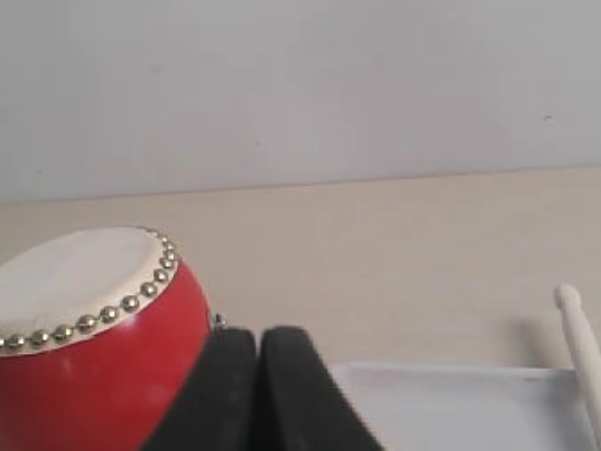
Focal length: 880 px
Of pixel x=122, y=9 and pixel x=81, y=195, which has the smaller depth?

Pixel x=122, y=9.

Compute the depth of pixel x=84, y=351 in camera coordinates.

39.6 centimetres.

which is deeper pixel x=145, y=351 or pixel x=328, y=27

Pixel x=328, y=27.

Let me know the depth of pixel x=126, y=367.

40.4 centimetres.

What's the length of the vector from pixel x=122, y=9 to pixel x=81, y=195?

20.7 centimetres.

